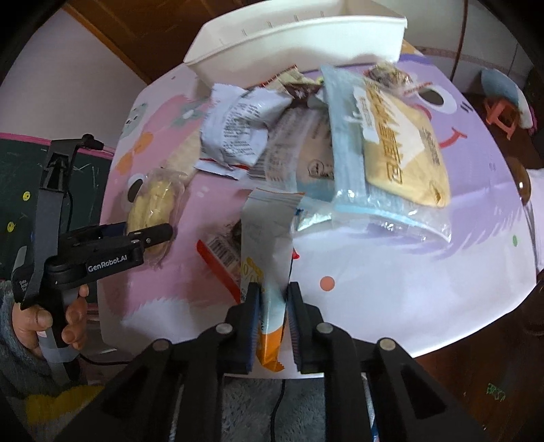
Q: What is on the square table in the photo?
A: The table is rounded, not square; it holds several packages.
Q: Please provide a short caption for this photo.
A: A robotic gripper above a table of packaged goods
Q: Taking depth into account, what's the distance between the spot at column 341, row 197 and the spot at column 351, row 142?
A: 4.0 centimetres
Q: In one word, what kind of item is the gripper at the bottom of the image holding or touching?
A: Packet
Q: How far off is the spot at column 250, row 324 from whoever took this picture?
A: 8.5 centimetres
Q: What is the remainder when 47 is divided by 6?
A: The remainder is 5.
